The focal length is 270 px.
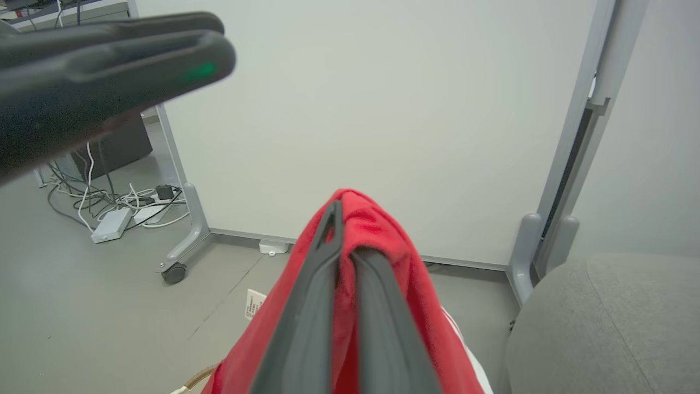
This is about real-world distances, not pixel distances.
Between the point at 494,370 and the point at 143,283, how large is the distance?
97.4 cm

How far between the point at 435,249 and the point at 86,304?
3.301 ft

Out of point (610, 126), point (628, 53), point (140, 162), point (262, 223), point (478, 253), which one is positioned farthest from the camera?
point (140, 162)

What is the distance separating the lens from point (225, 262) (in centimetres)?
86.7

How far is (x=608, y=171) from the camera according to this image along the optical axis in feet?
1.77

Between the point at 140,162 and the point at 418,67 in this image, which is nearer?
the point at 418,67

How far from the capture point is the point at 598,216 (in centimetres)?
58.8

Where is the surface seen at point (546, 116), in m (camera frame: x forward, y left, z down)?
(0.524, -0.398, -0.157)

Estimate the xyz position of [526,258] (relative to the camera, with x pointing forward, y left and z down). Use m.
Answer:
(0.673, -0.458, 0.162)

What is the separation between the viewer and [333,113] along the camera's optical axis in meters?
0.63

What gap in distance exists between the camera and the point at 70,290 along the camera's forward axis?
778 mm

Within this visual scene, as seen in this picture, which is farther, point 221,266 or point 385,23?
point 221,266

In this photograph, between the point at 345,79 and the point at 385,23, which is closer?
the point at 385,23

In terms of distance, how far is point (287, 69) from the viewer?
0.61m

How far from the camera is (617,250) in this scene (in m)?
0.61

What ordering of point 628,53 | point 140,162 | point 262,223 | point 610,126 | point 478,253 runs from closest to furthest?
point 628,53 → point 610,126 → point 478,253 → point 262,223 → point 140,162

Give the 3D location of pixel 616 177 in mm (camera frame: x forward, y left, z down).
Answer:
(539, -569, -38)

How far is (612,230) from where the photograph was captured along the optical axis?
1.940 feet

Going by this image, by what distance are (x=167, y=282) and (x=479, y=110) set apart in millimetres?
956

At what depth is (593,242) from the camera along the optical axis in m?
0.62

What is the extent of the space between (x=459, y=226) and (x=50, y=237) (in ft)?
5.11

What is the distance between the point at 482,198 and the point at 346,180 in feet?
1.09

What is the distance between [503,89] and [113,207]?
1.59 metres
